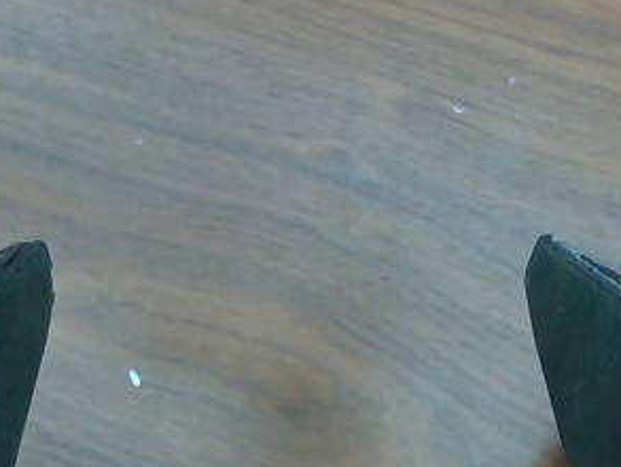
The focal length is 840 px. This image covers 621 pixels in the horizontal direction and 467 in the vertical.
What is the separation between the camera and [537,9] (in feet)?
0.935

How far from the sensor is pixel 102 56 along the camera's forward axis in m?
0.282

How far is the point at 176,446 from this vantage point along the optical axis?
0.899ft

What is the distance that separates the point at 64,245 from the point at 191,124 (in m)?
0.058

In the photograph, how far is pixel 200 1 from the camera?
0.284 m

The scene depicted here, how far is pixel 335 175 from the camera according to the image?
0.280m

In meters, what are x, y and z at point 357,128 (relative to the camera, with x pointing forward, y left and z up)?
(0.282, -0.016, 0.036)

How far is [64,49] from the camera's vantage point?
282mm

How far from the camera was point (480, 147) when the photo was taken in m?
0.282

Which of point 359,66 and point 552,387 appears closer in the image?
point 552,387

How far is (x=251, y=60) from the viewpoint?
0.283m

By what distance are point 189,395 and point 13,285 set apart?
5.99 inches

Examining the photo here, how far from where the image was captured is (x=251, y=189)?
0.280 m

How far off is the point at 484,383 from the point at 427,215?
0.188ft

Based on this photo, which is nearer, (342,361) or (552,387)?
(552,387)

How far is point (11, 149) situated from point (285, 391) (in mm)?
122

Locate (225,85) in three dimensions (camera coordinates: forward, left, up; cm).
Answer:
(28.2, 2.9, 5.1)

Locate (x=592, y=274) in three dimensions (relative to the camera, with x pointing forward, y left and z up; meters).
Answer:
(0.125, -0.042, -0.006)

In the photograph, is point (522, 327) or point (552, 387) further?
point (522, 327)

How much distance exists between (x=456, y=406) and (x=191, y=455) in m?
0.087

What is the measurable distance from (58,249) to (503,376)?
0.152 metres
